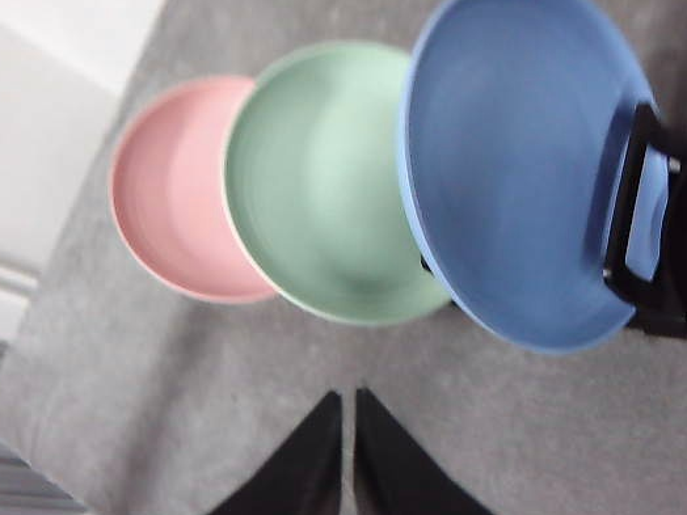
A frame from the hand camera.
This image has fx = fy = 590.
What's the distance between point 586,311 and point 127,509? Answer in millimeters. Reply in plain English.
Going straight from point 586,311 to point 127,509 covers 463 millimeters.
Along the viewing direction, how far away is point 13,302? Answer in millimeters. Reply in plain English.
The z-distance from the camera to point 13,302 is 1530 millimeters.
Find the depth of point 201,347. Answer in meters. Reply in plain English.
Point 201,347 is at a depth of 0.586 meters.
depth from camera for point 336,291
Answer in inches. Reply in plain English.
The camera is separated from point 336,291 by 15.4 inches.
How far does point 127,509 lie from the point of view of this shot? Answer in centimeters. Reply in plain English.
In this image, the depth of point 127,509 is roughly 56.1 centimeters.
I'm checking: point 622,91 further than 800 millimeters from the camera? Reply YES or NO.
NO
